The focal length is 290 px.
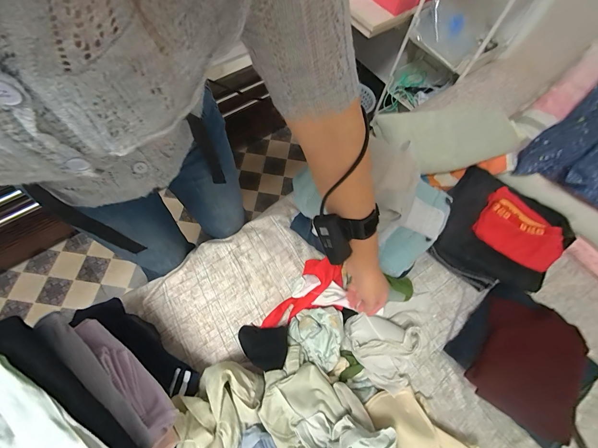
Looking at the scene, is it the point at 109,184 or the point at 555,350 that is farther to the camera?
the point at 555,350

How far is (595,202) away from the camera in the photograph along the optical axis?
605 mm

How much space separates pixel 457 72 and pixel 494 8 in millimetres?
228

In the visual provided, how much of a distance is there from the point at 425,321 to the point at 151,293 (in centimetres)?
61.6

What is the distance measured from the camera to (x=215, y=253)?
0.714 meters

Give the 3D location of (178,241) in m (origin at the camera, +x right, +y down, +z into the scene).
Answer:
(-0.282, 0.041, 0.684)

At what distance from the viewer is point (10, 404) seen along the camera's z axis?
31.4 centimetres

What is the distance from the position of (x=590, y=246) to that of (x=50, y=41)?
95.2 centimetres

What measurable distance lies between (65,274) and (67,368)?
94.9 cm

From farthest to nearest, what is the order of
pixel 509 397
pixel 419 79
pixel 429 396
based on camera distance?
pixel 419 79 > pixel 429 396 > pixel 509 397

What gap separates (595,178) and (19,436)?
945 mm

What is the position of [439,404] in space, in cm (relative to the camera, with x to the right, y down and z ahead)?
(28.1, 36.1, 58.5)

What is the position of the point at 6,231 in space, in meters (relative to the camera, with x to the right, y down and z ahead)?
(-1.072, 0.027, 1.075)

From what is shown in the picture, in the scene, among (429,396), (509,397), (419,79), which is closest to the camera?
(509,397)

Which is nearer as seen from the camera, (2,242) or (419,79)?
(2,242)

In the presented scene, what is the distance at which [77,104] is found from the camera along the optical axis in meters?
0.182

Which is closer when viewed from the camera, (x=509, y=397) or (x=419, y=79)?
(x=509, y=397)

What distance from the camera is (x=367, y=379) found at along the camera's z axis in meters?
0.573

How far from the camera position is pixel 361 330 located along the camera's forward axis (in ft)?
2.032

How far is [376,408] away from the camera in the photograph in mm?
523

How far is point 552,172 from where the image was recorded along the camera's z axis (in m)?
0.651

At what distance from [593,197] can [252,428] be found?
0.796m

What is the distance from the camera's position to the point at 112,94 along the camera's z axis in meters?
0.185
